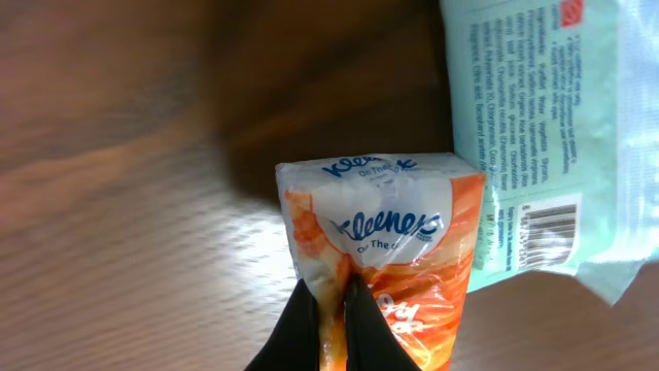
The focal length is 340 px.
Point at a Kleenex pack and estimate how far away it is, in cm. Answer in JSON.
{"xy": [383, 242], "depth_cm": 8.9}
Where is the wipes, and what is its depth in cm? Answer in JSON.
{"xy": [535, 134], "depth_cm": 9.3}
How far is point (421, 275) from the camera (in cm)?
9.4
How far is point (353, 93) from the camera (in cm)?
9.4
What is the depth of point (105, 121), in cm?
9.3
